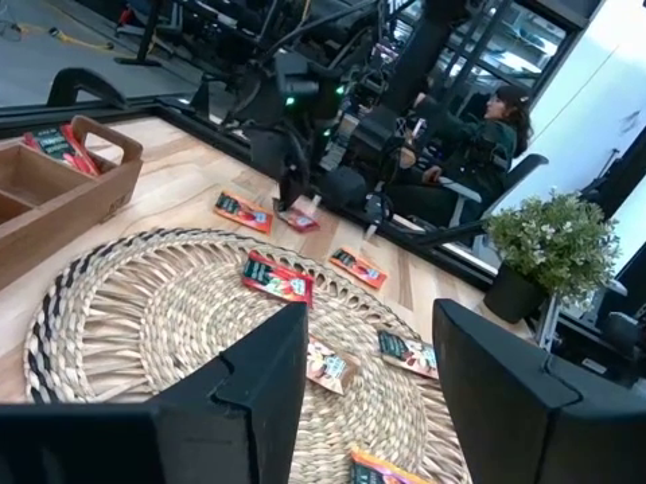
Which is nearer to us in this shot, the spot at <255, 414> or the spot at <623, 22>?
the spot at <255, 414>
Which is nearer to us in this shot, the spot at <446, 432> or the spot at <312, 170>?
the spot at <446, 432>
Which is nearer to us in this shot, the spot at <584, 51> or the spot at <396, 62>?
the spot at <396, 62>
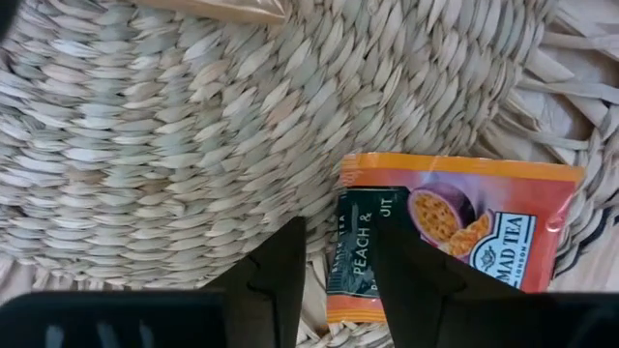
Which is nearer to us in this shot, the spot at <372, 333> or the spot at <566, 64>?
the spot at <566, 64>
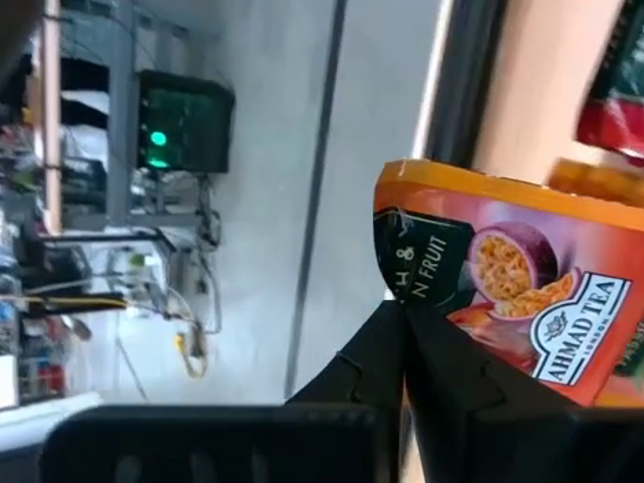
Which is nearer to us in this shot, the spot at <447, 79> or the spot at <108, 37>?
the spot at <447, 79>
